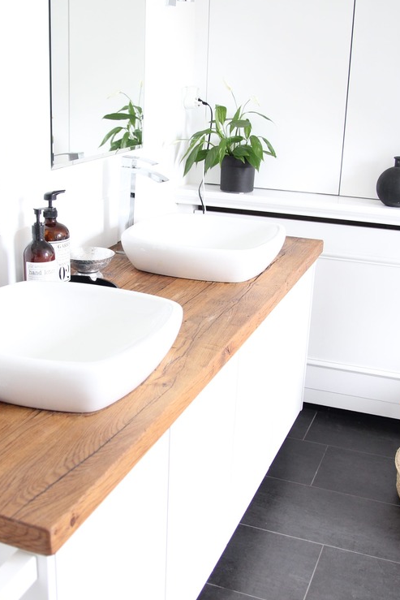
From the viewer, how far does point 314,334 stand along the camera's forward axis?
2.98 meters

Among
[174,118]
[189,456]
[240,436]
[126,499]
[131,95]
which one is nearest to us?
[126,499]

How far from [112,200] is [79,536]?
139 cm

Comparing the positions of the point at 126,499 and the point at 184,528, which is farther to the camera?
the point at 184,528

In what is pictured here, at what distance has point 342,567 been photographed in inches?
84.7

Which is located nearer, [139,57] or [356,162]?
[139,57]

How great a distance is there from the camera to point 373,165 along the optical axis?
2907mm

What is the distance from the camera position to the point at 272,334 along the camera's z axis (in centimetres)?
218

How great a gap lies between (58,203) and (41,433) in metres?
0.94

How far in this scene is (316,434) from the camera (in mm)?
2881

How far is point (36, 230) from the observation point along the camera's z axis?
1719 mm

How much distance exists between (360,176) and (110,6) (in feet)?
3.94

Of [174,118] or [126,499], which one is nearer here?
[126,499]

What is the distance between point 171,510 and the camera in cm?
152

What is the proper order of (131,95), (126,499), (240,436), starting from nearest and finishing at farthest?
1. (126,499)
2. (240,436)
3. (131,95)

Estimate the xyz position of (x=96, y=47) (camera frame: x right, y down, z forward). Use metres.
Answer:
(-0.29, -0.70, 2.12)

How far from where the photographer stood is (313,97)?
2914mm

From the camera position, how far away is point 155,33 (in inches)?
99.4

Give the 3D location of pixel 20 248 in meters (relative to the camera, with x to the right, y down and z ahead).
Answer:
(-0.44, -0.13, 1.86)

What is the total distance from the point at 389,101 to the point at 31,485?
7.24ft

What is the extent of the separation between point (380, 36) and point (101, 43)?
1136mm

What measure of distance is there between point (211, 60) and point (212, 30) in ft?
0.36

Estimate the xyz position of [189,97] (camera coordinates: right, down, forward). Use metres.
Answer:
(-0.04, -0.77, 2.92)
